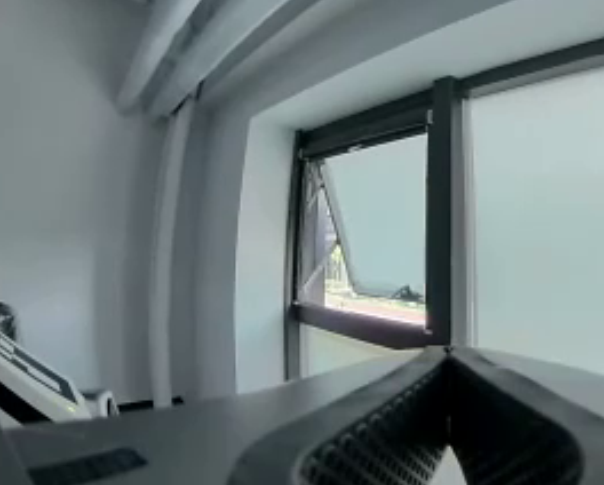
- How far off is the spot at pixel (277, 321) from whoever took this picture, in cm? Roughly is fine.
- About 171 centimeters from the camera.
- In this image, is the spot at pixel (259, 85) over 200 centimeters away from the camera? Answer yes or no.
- No
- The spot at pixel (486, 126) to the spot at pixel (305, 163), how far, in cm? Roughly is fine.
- It comes to 93 centimeters.
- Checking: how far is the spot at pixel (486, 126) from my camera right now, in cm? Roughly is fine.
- About 92 centimeters from the camera.
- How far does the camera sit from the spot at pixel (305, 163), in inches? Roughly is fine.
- 66 inches or so.
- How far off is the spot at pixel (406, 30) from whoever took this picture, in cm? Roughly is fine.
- About 80 centimeters.
